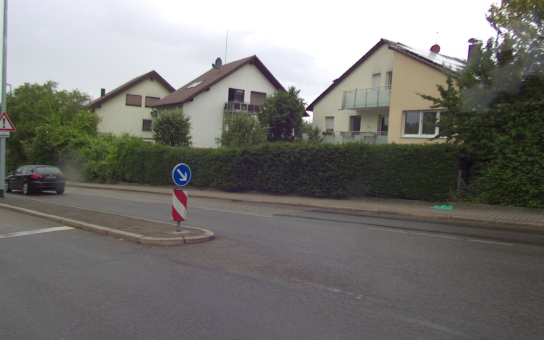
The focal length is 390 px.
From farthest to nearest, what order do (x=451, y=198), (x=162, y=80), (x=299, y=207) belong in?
(x=162, y=80), (x=299, y=207), (x=451, y=198)

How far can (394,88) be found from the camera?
76.6 feet

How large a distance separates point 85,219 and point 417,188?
34.7ft

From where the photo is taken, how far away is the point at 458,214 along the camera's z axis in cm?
1182

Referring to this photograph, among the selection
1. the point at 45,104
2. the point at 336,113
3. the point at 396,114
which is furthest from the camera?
the point at 45,104

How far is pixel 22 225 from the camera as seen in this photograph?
938cm

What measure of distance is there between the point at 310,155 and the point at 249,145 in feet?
19.9

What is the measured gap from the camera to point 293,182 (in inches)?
675

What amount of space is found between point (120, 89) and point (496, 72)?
47.8 meters

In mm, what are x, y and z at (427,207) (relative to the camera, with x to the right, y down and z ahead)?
(5246, 1227, 13484)

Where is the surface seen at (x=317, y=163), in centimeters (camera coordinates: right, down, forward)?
(189, -29, 1628)

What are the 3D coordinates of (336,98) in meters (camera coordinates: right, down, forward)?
(4.90, -5.34, 29.91)

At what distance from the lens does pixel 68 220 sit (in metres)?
9.67

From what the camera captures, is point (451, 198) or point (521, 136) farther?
point (451, 198)

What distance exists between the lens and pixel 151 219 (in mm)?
10733

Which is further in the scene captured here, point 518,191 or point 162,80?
point 162,80

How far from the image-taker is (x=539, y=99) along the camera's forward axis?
1154 centimetres

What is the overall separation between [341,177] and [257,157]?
4.50 m

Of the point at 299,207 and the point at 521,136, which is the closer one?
the point at 521,136

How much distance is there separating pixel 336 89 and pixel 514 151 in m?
19.0

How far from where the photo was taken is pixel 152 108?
137 feet

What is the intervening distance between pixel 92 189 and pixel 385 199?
62.8 ft

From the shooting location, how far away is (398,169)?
1423 cm
